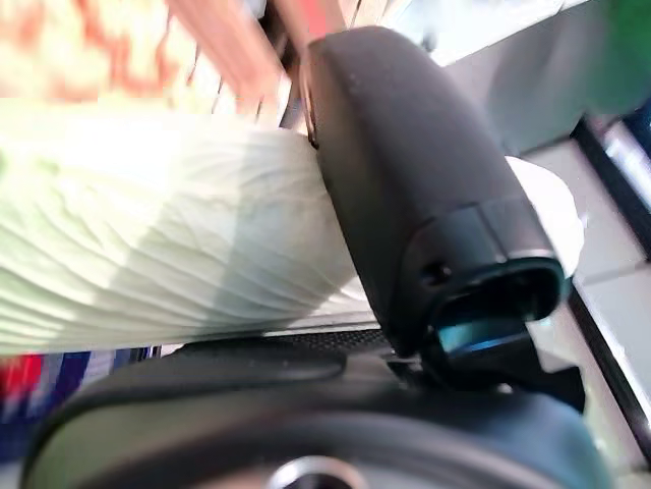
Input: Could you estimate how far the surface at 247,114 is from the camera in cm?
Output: It's 70.3 cm away.
